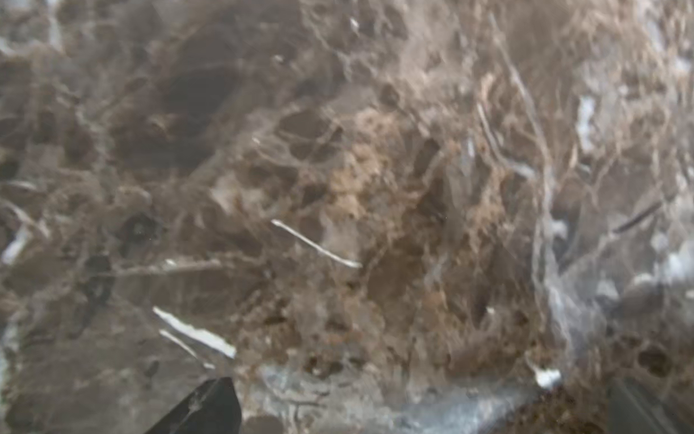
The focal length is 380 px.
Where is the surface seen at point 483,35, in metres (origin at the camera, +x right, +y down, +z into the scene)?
(0.041, -0.051, 0.105)

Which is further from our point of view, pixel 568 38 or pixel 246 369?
pixel 246 369

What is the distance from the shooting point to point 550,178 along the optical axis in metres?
0.104

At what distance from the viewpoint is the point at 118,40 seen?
12.3 cm

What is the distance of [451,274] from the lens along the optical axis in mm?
111

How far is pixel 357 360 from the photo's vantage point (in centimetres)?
11.8

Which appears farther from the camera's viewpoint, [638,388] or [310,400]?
[310,400]

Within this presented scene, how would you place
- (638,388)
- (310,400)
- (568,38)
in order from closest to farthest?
(638,388) → (568,38) → (310,400)

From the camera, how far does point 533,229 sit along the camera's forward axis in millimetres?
106

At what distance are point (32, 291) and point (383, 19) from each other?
12.6 centimetres

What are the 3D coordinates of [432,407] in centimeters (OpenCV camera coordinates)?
(2.6, 5.2, 11.5)

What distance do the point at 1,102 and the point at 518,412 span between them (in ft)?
0.570

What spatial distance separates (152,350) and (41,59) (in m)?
0.086

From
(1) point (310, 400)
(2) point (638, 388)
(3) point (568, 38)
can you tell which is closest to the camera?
(2) point (638, 388)

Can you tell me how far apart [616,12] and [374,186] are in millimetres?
89

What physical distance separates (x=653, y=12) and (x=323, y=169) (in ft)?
0.360

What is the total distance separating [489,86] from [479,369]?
7.9cm

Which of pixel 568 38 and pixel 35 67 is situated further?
pixel 35 67

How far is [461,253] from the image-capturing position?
11.0cm

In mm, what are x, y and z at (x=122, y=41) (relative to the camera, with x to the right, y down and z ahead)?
(-64, -49, 123)

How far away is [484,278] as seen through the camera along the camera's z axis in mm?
109

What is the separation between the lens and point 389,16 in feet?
0.358

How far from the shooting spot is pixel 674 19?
9.5 centimetres
